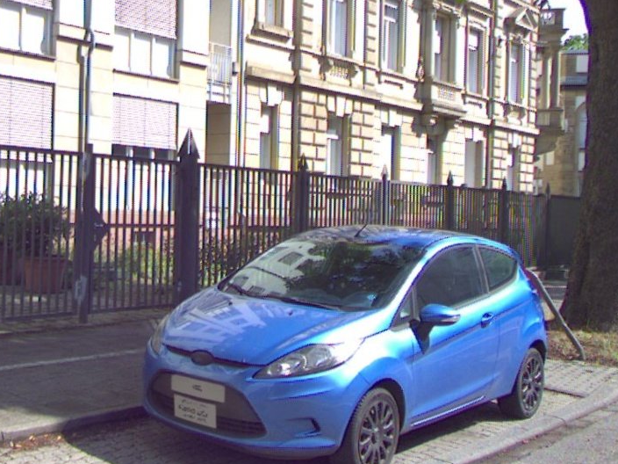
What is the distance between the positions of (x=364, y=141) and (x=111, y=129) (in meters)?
10.1

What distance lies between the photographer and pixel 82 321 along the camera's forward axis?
9.93m

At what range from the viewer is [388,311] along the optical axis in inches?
226

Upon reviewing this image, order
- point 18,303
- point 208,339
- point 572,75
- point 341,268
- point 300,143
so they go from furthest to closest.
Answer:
point 572,75
point 300,143
point 18,303
point 341,268
point 208,339

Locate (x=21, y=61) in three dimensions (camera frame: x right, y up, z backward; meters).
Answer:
(-5.46, 3.18, -16.02)

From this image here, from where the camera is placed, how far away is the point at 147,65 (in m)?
19.2

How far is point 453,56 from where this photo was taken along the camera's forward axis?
31248 millimetres

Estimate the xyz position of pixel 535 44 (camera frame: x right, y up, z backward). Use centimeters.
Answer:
(854, 706, -3694)

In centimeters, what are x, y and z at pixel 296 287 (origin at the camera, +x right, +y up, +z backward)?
(-11, -39, -651)

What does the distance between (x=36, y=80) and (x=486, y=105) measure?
20851 millimetres

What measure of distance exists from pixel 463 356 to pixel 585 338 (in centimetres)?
460

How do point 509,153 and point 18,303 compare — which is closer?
point 18,303

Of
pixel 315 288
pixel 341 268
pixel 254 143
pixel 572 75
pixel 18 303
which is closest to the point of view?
pixel 315 288

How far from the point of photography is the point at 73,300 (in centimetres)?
988

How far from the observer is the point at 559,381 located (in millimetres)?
9068

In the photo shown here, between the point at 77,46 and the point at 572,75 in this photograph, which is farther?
the point at 572,75

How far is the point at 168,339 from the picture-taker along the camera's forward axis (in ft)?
18.6

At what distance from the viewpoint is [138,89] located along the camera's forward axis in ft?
61.4

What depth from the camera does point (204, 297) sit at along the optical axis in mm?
6159

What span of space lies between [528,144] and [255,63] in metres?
17.3

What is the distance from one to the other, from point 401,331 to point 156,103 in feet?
47.5

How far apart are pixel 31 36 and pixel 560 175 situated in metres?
35.9

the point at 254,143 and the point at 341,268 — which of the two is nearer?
the point at 341,268
